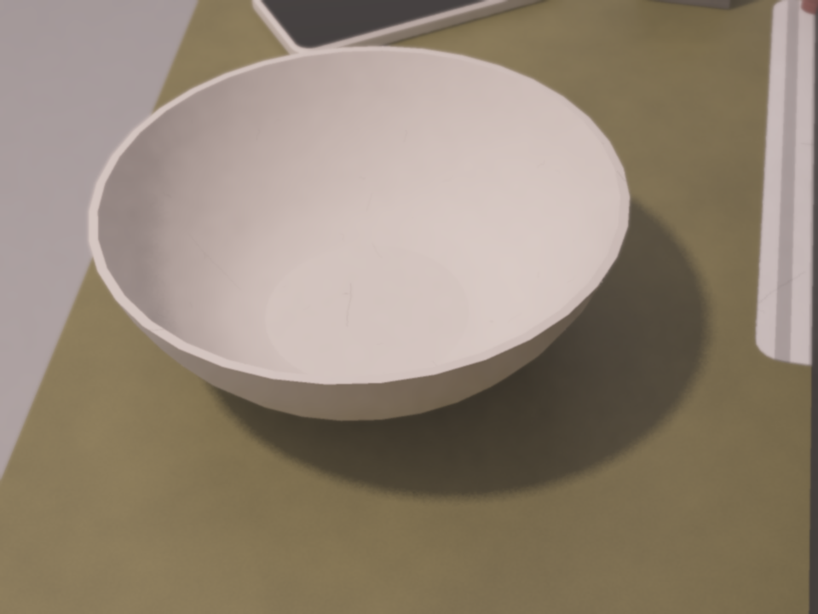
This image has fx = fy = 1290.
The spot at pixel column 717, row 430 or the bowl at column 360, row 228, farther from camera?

bowl at column 360, row 228

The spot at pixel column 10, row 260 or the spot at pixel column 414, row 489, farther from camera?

spot at pixel column 10, row 260

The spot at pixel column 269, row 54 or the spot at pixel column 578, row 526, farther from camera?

spot at pixel column 269, row 54

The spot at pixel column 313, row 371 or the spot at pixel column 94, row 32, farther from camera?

spot at pixel column 94, row 32

